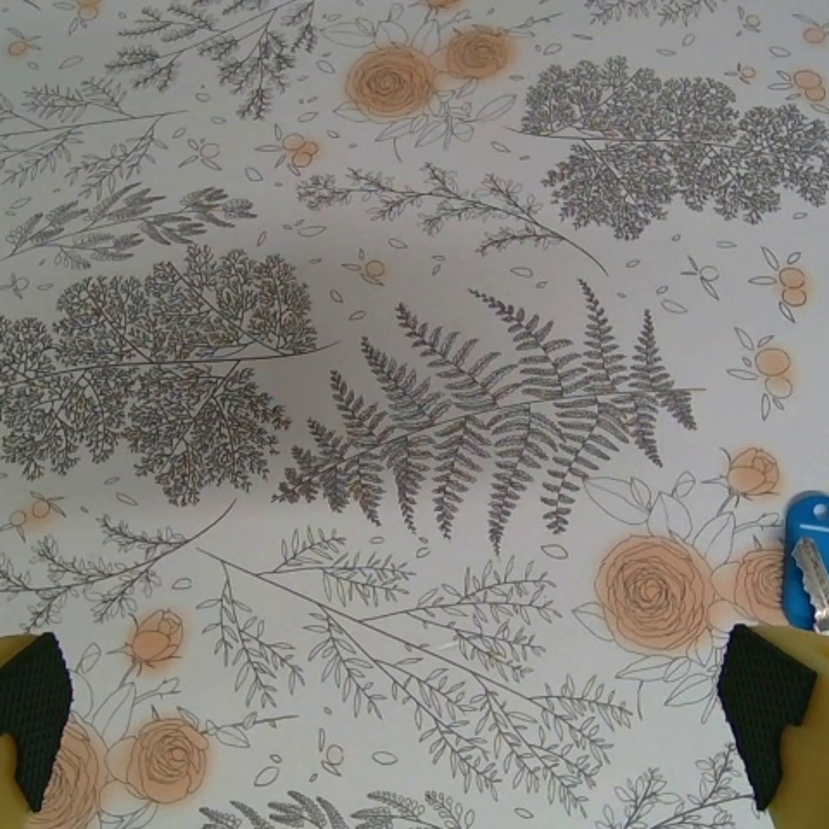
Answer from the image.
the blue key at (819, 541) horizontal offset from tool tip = 14.8 cm right
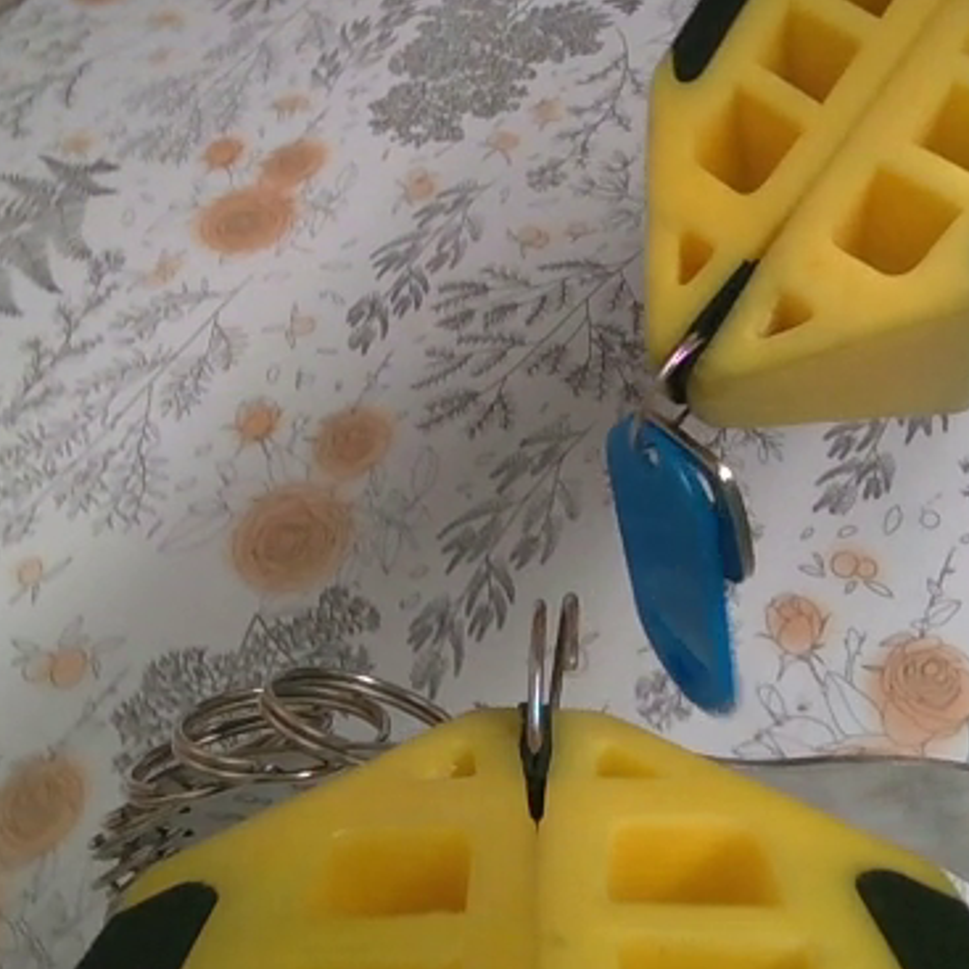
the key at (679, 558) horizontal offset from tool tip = 1.8 cm right
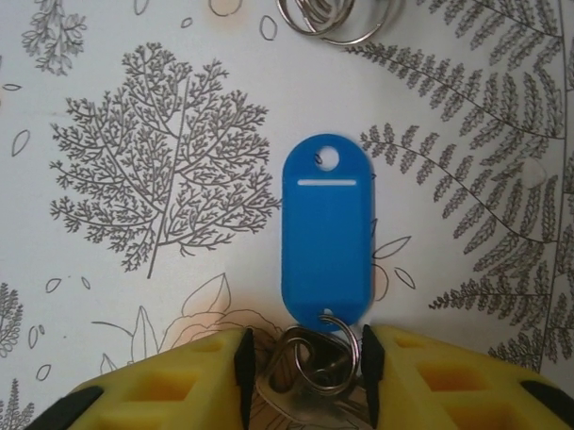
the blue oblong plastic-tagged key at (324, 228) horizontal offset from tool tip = 0.4 cm right
